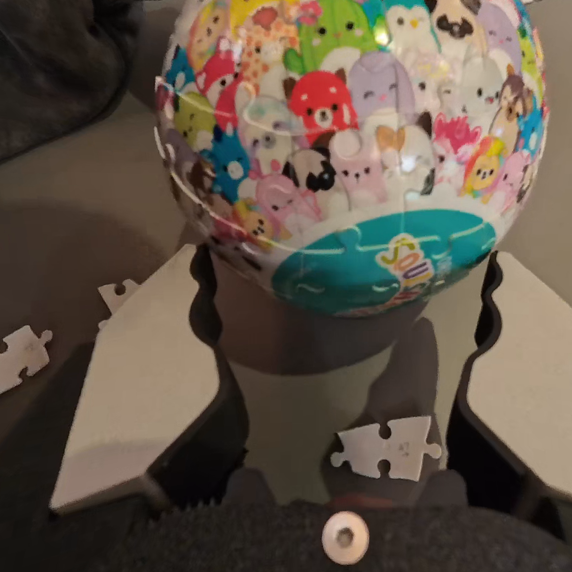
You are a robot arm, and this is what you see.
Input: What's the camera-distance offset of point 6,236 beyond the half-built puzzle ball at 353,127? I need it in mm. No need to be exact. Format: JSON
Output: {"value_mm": 169}
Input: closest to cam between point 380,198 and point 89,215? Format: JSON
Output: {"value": "point 380,198"}
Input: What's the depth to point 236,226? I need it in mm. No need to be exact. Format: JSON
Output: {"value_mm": 95}
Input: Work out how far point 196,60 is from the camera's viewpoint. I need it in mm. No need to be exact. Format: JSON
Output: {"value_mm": 87}
